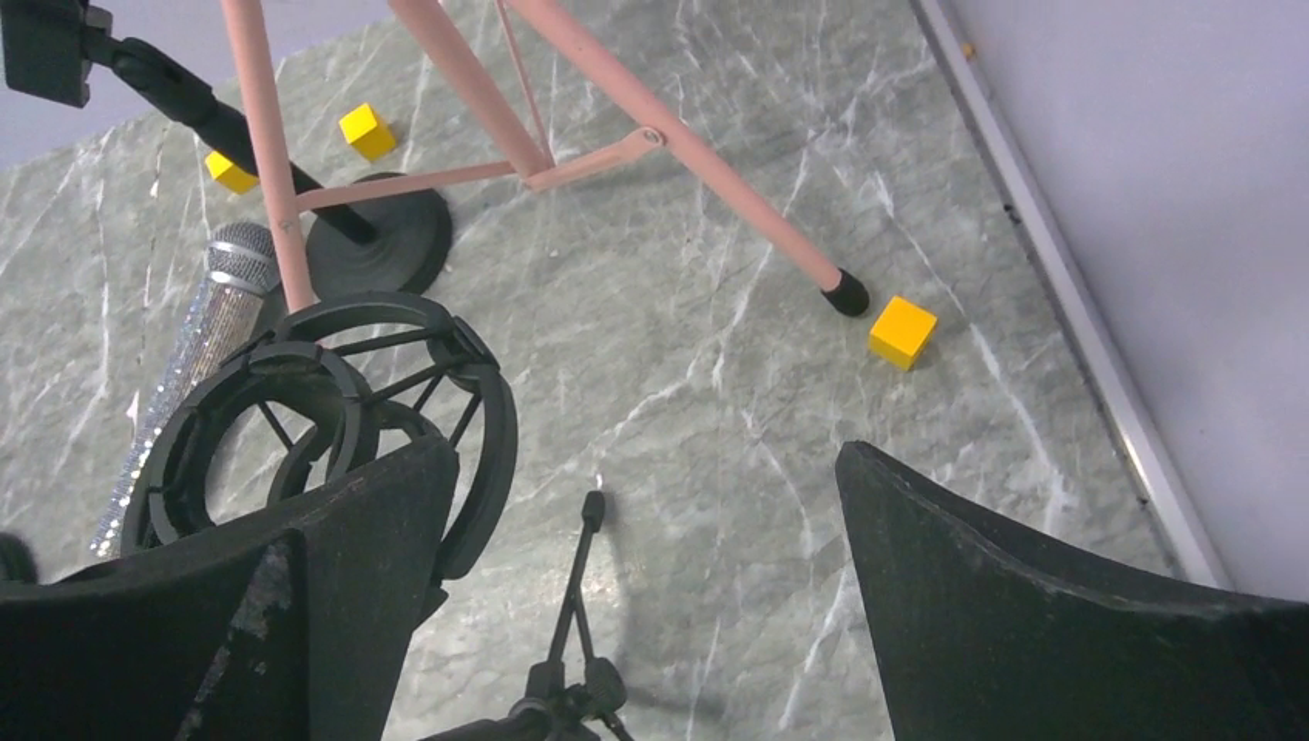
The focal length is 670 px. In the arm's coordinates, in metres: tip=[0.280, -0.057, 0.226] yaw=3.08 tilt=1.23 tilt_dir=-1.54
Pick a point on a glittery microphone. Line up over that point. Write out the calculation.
Glittery microphone: pixel (238, 281)
Where the gripper would land: (760, 541)
Error right in the picture ≈ -0.340 m
Error up in the picture ≈ 0.172 m
Picture right, in the arm's axes = (cos(yaw), sin(yaw)) = (cos(3.08), sin(3.08)) = (-0.998, 0.062)
Picture up, in the arm's axes = (-sin(yaw), cos(yaw)) = (-0.062, -0.998)
Move = error right × picture right + error up × picture up = -0.340 × (-0.998, 0.062) + 0.172 × (-0.062, -0.998) = (0.329, -0.193) m
Goal = tip + move = (0.280, -0.057) + (0.329, -0.193) = (0.609, -0.250) m
Length of the move = √(0.329² + (-0.193)²) = 0.381 m
Lined up to begin with (within 0.02 m)? 0.381 ≥ 0.02, so no
